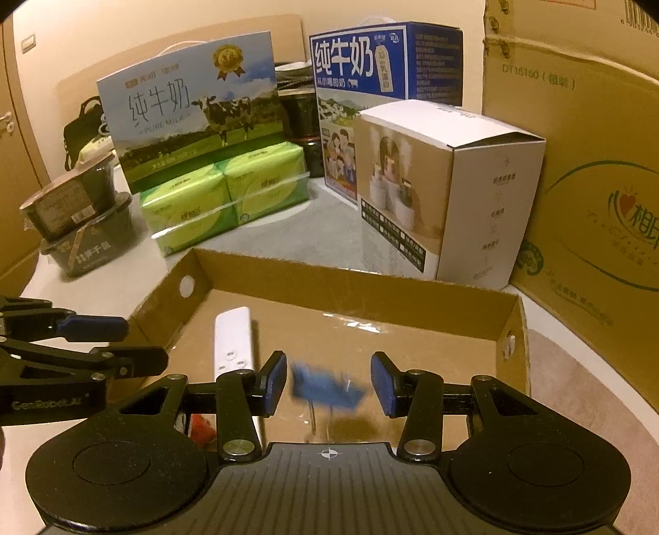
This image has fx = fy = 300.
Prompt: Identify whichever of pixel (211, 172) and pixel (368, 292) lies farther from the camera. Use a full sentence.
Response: Between pixel (211, 172) and pixel (368, 292), the object deeper in the scene is pixel (211, 172).

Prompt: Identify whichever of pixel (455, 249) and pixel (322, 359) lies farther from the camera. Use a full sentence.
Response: Between pixel (455, 249) and pixel (322, 359), the object deeper in the scene is pixel (322, 359).

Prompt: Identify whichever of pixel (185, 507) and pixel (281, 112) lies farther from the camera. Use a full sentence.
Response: Between pixel (185, 507) and pixel (281, 112), the object deeper in the scene is pixel (281, 112).

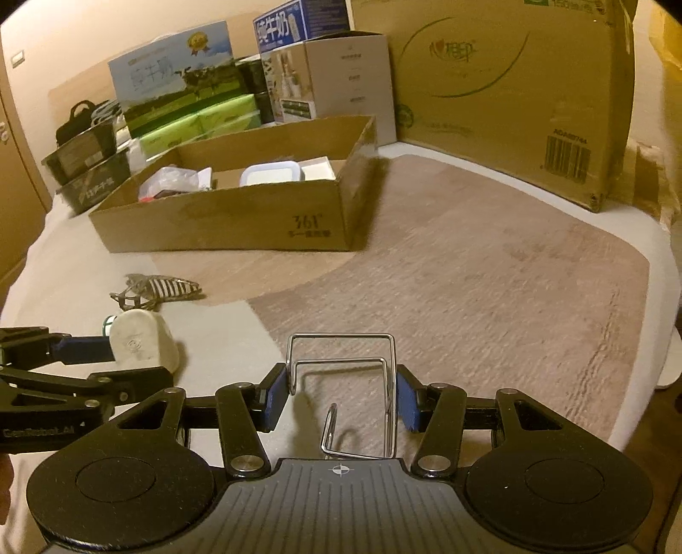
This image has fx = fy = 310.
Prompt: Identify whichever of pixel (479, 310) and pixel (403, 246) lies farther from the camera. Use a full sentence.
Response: Between pixel (479, 310) and pixel (403, 246), the object deeper in the scene is pixel (403, 246).

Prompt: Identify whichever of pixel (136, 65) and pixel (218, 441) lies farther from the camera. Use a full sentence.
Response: Between pixel (136, 65) and pixel (218, 441), the object deeper in the scene is pixel (136, 65).

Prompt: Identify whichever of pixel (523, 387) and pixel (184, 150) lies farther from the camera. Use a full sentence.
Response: Between pixel (523, 387) and pixel (184, 150), the object deeper in the scene is pixel (184, 150).

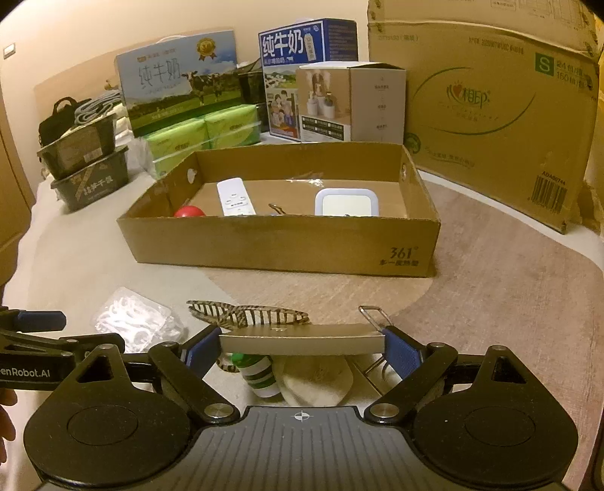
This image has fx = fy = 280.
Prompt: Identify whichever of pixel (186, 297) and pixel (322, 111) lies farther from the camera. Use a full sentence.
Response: Between pixel (186, 297) and pixel (322, 111), the object deeper in the scene is pixel (322, 111).

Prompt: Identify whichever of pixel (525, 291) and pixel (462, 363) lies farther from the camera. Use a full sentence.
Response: Between pixel (525, 291) and pixel (462, 363), the object deeper in the scene is pixel (525, 291).

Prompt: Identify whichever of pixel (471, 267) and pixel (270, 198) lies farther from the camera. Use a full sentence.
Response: Between pixel (471, 267) and pixel (270, 198), the object deeper in the scene is pixel (270, 198).

